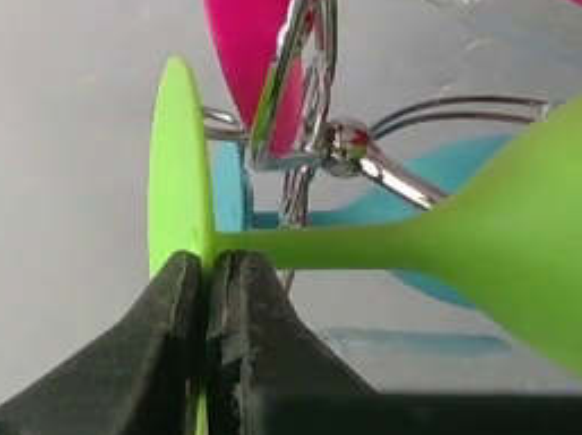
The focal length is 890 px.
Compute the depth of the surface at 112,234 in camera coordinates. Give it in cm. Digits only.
57.1
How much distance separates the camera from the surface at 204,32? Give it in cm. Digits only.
51.2
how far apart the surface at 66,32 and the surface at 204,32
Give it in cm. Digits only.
8.0
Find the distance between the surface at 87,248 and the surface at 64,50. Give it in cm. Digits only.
13.2
